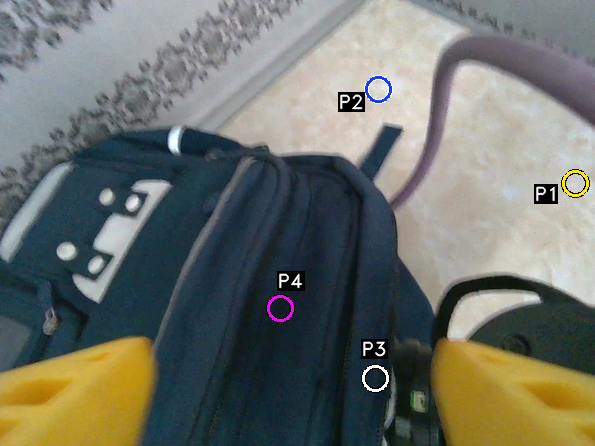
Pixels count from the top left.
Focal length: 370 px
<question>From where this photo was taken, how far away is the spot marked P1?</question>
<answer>about 0.391 m</answer>
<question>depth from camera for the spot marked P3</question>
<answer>about 0.152 m</answer>
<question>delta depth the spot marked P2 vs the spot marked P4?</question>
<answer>about 0.295 m</answer>
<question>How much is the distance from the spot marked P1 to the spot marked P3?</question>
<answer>about 0.379 m</answer>
